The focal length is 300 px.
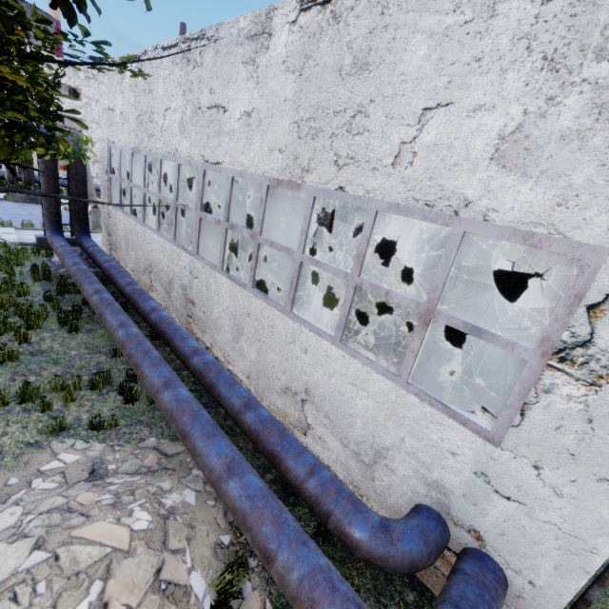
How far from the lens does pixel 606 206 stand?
9.30 feet

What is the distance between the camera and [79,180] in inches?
498

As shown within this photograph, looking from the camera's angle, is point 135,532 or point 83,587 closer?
point 83,587

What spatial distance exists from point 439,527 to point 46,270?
46.1ft

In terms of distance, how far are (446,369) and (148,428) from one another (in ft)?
32.1

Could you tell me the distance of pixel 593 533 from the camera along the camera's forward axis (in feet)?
10.4

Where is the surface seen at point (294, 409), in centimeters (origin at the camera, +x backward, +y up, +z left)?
(-628, -217, 21)

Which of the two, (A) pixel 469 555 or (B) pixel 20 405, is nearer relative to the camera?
(A) pixel 469 555

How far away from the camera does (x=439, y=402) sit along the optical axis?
421 cm

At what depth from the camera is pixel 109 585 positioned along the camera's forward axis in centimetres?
316

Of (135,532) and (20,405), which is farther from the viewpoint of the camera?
(20,405)

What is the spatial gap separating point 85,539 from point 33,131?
527cm

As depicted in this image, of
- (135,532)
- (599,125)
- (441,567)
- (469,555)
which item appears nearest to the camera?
(599,125)

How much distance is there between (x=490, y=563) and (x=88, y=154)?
41.5 metres

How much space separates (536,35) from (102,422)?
27.6 feet

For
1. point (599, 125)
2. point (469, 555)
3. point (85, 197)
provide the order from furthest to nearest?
point (85, 197)
point (469, 555)
point (599, 125)

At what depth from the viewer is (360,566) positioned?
15.3ft

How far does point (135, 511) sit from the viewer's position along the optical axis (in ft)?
13.0

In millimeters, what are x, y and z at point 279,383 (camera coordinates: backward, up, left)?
(-6535, -1705, 541)

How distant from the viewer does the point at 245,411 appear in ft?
18.0

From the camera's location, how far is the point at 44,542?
133 inches

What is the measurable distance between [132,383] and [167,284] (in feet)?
12.2

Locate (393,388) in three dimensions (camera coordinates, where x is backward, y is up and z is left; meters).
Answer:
(-4.62, -1.28, -1.35)
